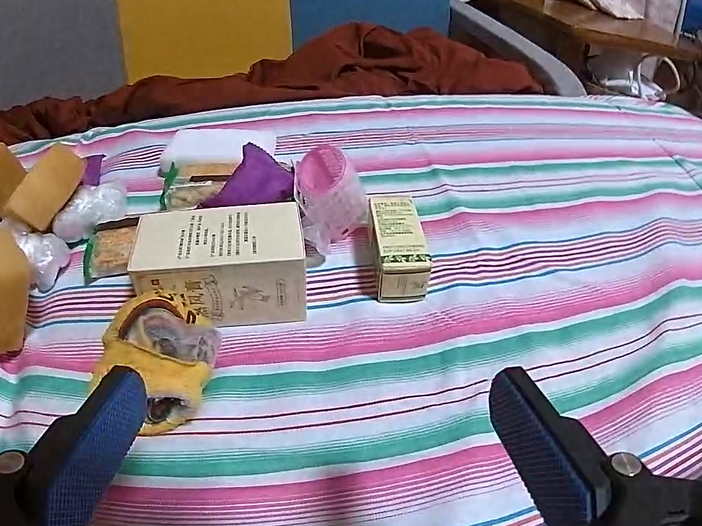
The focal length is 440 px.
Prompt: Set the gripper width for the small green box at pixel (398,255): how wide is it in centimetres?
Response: 3.3 centimetres

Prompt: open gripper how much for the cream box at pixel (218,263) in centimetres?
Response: 9.6 centimetres

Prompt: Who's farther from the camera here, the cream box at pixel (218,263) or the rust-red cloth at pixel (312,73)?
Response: The rust-red cloth

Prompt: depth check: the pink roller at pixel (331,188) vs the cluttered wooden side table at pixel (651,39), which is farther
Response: The cluttered wooden side table

